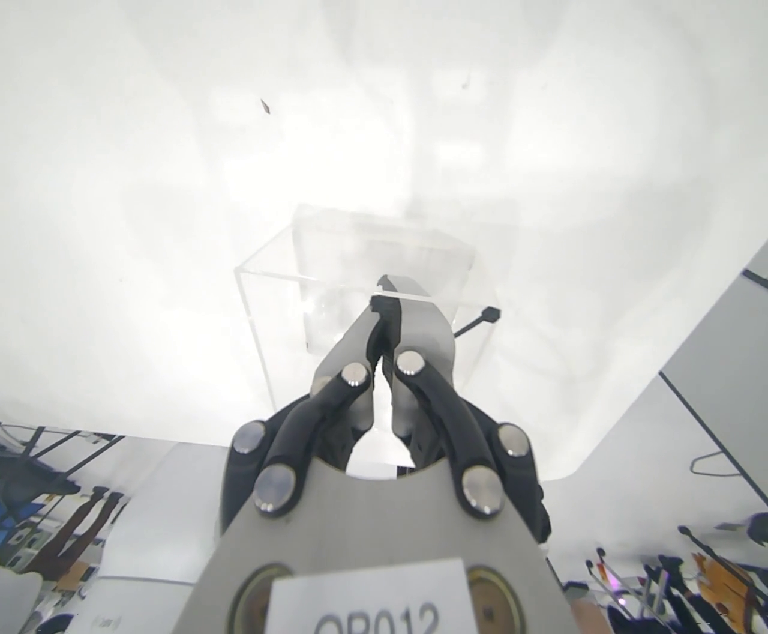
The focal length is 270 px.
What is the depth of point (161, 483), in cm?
44.1
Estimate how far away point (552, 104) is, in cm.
8.8
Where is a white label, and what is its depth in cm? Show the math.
Location: (425, 597)
Endpoints: (270, 596), (469, 596)
Apparent size = 469 - 270 = 199 px
Actual size: about 3.3 cm
Depth = focal length * actual size / apparent size = 270 * 3.3 / 199 = 4.5 cm
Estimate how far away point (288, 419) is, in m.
0.07
